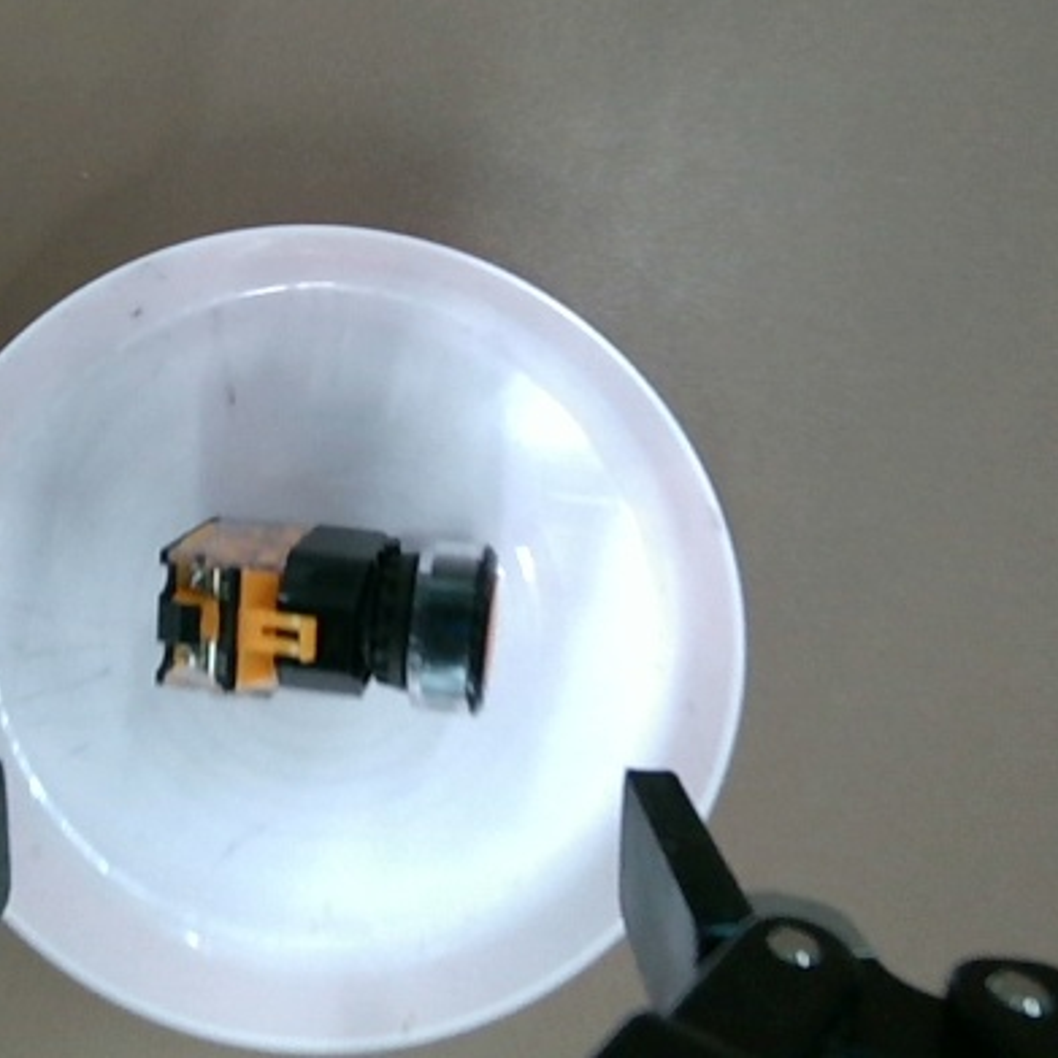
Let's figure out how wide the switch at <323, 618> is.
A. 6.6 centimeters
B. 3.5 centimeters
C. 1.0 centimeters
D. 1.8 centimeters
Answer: B
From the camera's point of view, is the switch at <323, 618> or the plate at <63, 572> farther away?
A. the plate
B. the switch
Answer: A
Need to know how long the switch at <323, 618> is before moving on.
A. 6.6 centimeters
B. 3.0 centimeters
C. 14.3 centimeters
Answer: A
